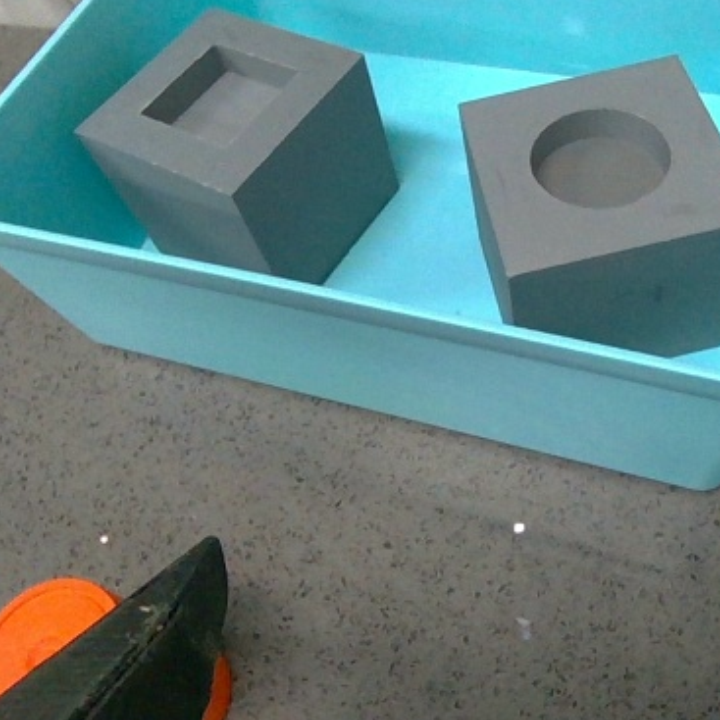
If the camera wanted to lean toward the cube near (242, 144), which way would it lean, left or right?
left
After turning this image 90 degrees to the right, is the cube near (242, 144) in the top or bottom half?
top
